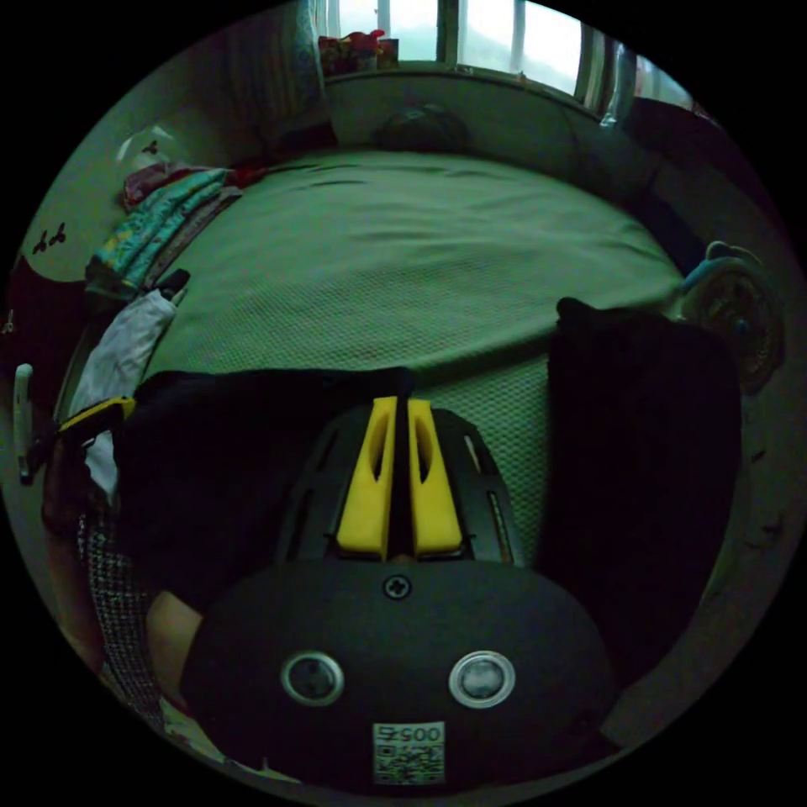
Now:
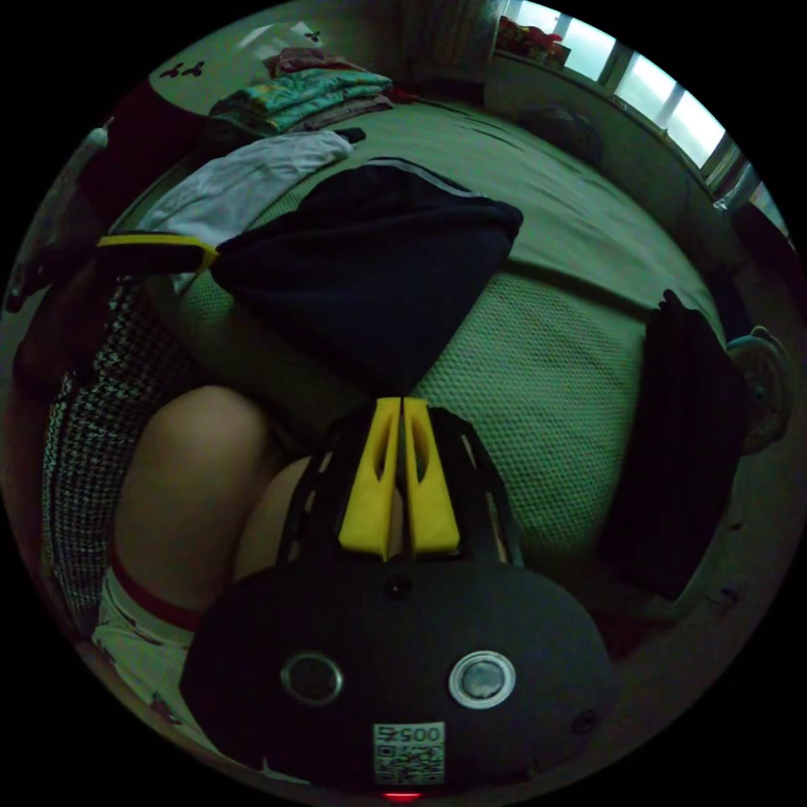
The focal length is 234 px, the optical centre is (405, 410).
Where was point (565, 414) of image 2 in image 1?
hidden
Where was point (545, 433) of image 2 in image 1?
hidden
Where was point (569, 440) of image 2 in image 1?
hidden
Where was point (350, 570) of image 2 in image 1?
on the gripper
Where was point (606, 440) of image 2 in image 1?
hidden
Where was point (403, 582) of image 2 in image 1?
on the gripper
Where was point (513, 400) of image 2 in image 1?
hidden
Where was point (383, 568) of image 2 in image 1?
on the gripper
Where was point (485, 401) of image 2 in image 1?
hidden
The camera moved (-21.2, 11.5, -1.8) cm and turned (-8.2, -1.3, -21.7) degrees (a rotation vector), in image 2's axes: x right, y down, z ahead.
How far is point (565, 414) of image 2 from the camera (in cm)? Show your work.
Same point in image 1: hidden, so can't triangulate
Depth by eye ≈ 22.4 cm
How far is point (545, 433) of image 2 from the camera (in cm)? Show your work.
Same point in image 1: hidden, so can't triangulate
Depth by eye ≈ 21.6 cm
